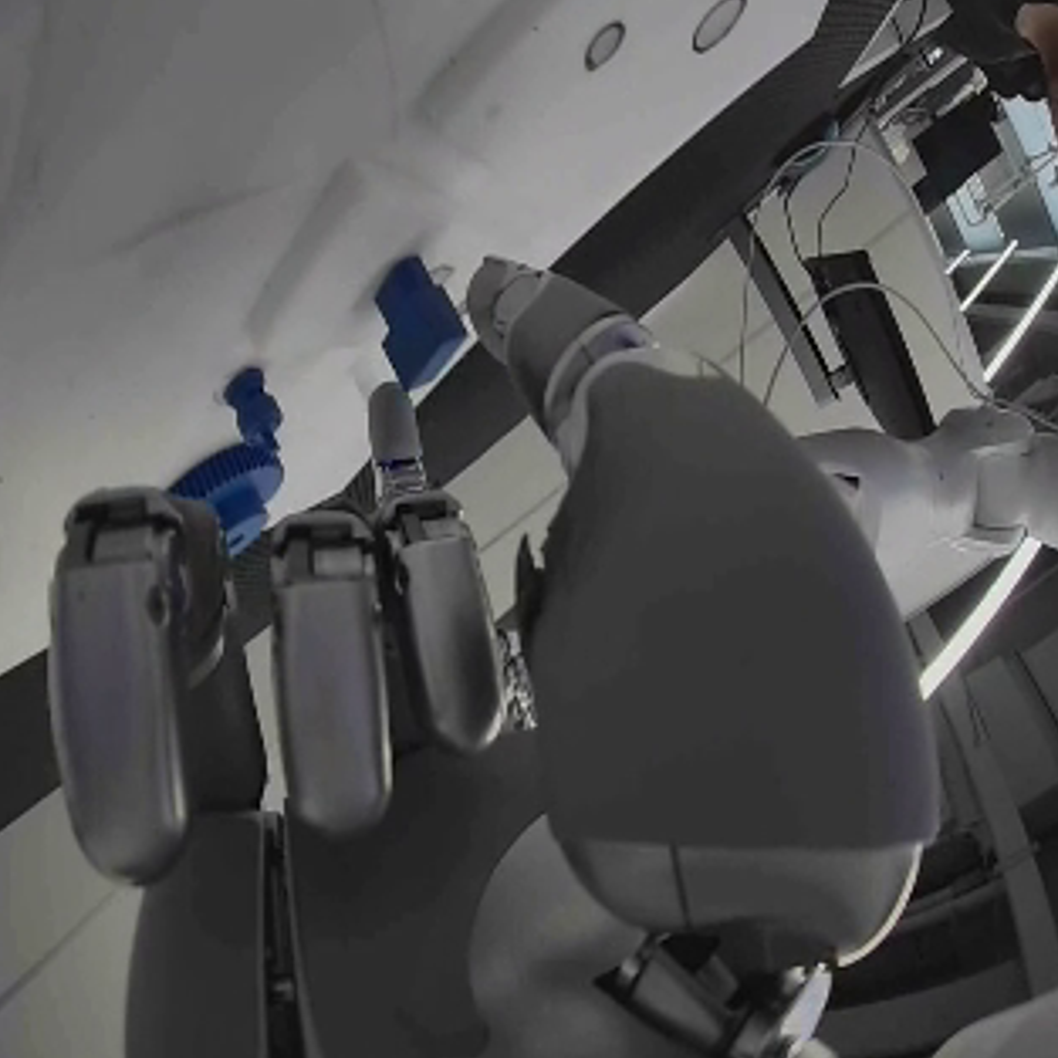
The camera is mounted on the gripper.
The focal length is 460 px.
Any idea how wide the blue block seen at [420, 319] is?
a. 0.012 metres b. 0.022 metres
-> b
